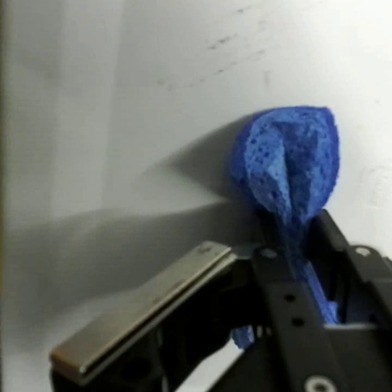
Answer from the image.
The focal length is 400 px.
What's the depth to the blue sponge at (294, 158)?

146 mm

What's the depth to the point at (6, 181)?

173 mm

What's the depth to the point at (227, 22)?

150 mm

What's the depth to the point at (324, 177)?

147 mm

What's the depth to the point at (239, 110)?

164 mm

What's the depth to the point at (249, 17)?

150 mm

